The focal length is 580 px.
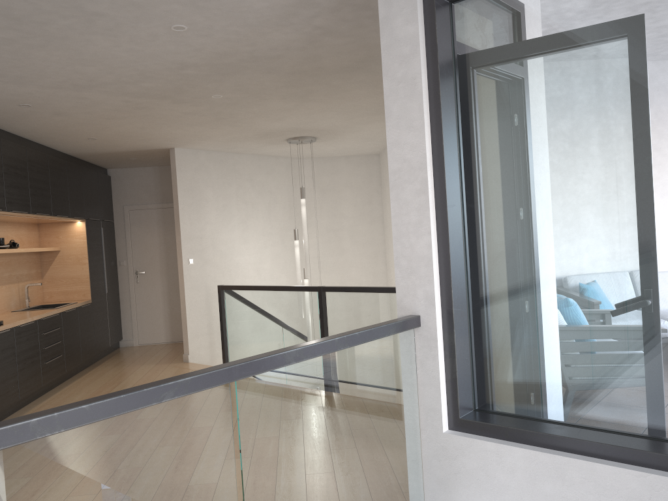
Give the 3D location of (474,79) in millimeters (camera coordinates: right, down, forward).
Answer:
(598, -728, 2459)

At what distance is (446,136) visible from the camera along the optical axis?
8.06ft

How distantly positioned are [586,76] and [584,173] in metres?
0.36

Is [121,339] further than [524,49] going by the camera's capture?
Yes

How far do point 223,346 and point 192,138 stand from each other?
2.41 metres

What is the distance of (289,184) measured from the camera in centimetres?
872

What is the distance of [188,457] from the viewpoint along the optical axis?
64.1 inches

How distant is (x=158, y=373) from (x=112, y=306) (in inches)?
82.4

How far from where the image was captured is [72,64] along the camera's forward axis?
380 centimetres

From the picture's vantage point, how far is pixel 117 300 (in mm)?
8626

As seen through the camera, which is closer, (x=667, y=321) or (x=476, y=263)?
(x=667, y=321)

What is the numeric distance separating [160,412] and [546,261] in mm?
1563

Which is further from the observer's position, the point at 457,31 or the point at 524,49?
the point at 457,31

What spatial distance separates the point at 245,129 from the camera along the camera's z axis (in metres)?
6.34

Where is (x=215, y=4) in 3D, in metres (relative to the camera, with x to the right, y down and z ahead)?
(-0.61, -1.27, 2.99)

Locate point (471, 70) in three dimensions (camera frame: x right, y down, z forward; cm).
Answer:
(59, -77, 247)

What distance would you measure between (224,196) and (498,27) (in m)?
5.82

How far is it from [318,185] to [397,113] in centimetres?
646

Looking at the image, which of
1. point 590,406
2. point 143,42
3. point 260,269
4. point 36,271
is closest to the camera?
point 590,406

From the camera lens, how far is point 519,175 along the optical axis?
2.36 metres

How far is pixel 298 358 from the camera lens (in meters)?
1.94

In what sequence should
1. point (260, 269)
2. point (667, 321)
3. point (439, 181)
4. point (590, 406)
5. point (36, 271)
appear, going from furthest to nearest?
point (260, 269) > point (36, 271) > point (439, 181) > point (590, 406) > point (667, 321)

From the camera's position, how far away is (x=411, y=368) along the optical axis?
8.16ft
